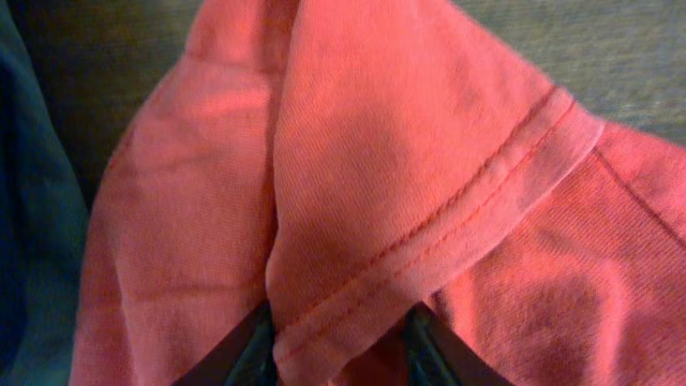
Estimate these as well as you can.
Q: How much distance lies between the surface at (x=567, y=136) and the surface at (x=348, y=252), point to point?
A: about 2.6 in
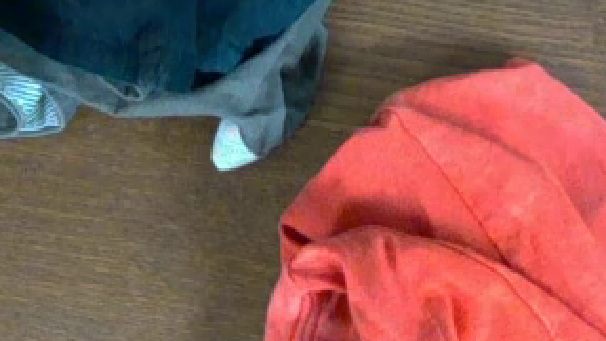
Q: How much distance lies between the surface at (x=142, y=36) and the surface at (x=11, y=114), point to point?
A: about 3.5 in
